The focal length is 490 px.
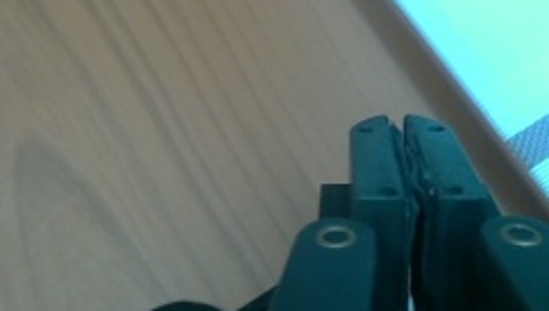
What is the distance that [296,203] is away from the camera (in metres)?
0.144

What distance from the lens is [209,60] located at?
163 millimetres

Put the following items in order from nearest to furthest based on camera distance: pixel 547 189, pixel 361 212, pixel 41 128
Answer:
pixel 361 212
pixel 547 189
pixel 41 128

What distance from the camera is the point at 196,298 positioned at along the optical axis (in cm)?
13.7

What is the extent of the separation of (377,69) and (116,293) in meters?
0.099

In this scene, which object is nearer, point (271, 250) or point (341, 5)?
point (271, 250)

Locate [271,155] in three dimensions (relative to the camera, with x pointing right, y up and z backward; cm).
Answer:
(0.0, 0.0, -15.0)

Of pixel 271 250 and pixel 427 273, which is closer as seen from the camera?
pixel 427 273

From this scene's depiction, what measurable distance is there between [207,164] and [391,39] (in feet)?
0.230

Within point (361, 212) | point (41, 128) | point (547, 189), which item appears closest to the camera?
point (361, 212)

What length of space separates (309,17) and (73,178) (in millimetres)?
88

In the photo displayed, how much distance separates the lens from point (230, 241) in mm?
142

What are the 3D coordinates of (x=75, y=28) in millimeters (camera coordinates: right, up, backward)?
(-64, 42, -171)

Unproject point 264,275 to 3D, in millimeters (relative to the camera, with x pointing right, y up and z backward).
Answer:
(-2, -32, -138)

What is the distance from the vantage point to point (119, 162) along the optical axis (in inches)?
6.04

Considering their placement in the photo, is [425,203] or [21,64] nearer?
[425,203]

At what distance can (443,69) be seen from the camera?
0.465 feet

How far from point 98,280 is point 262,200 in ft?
0.155

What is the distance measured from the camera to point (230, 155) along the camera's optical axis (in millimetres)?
151

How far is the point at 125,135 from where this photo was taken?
0.513 ft

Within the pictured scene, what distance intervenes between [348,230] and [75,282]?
0.098 m

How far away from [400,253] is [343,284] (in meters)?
0.018

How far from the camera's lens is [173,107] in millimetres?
158
